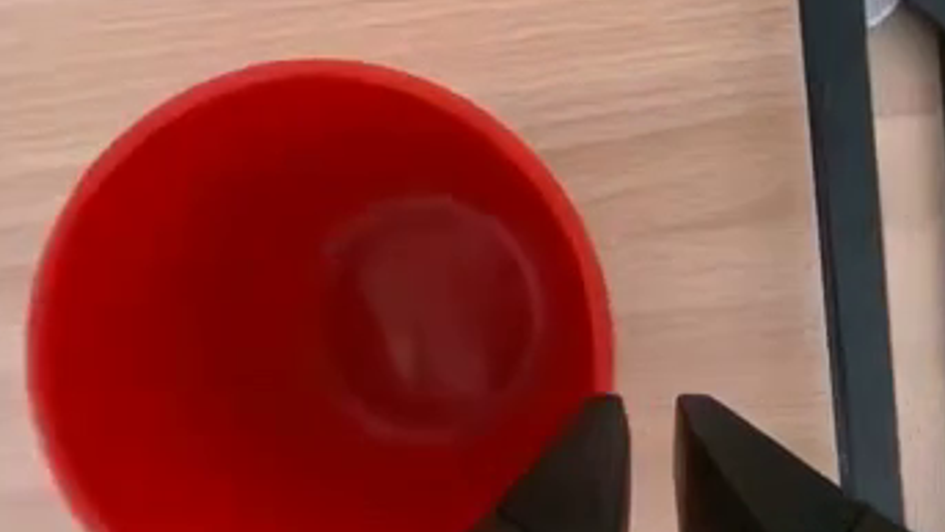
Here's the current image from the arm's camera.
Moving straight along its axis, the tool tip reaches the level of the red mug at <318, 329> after 9 centimeters.
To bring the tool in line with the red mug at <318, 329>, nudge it left.
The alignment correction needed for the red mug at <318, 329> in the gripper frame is 7 centimeters to the left and 3 centimeters down.
